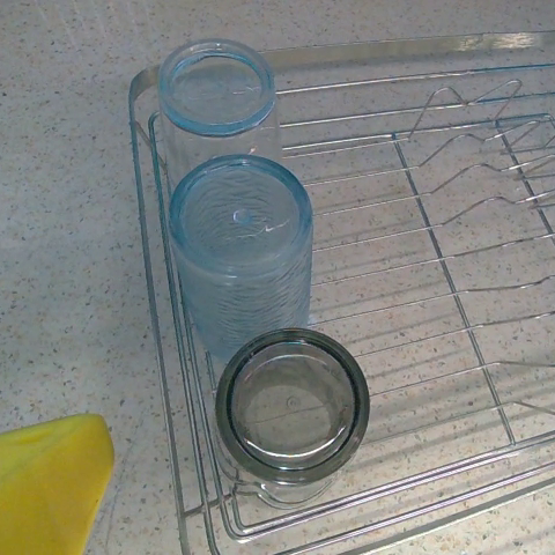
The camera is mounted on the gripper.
Scanning the gripper right-to-left across the camera view, does it line up with the pale blue cup seen at (242, 243) after or before crossing where it is now?
after
For someone facing the lens head-on, which arm, left or right, could reach the dish rack seen at (453, 278) without crossing their body?
left
Would pulling the dish rack seen at (453, 278) to the left bring it closer to the centre of the photo?
yes
To approach the pale blue cup seen at (242, 243) from its side facing away from the gripper, should you come in from the left or right, in the camera's view?
left
